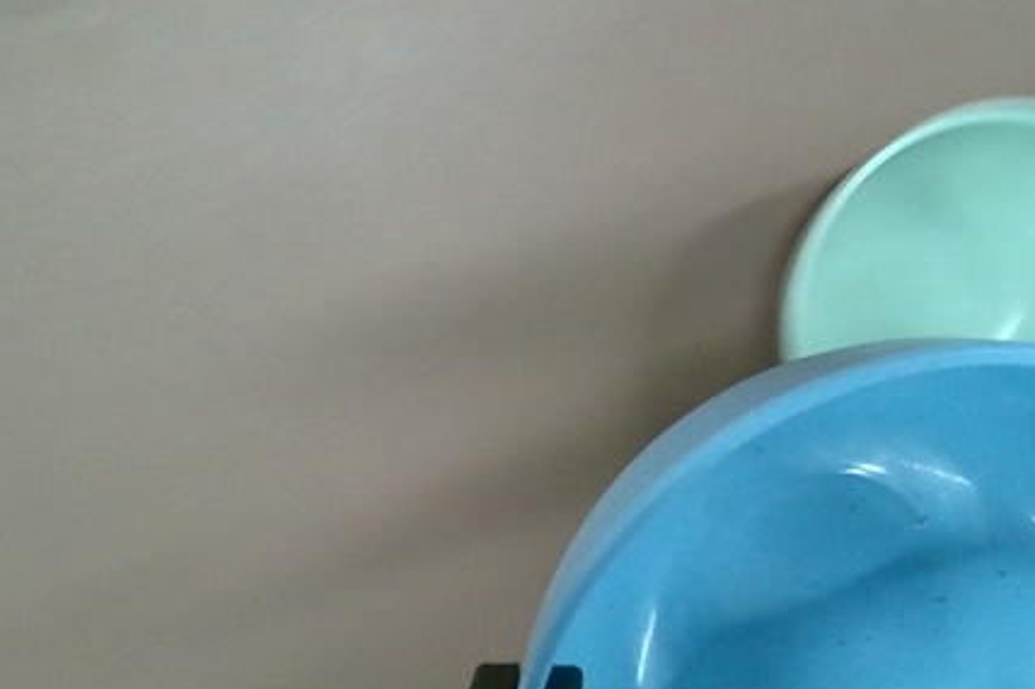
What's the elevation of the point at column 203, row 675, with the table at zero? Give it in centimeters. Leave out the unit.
0.0
